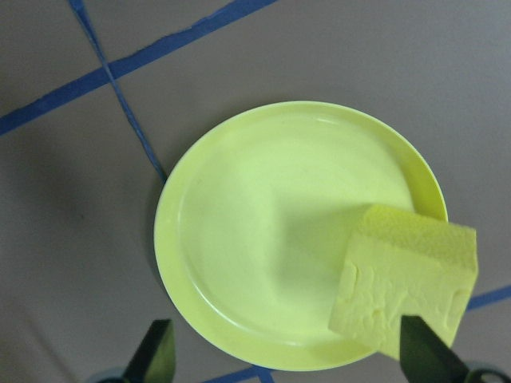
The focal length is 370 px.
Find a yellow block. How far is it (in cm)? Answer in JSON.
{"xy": [407, 290], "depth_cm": 19.7}
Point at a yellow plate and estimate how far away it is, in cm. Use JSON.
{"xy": [264, 239], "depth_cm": 25.5}
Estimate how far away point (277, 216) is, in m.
0.250
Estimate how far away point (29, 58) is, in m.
0.231
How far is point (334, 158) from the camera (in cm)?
23.6
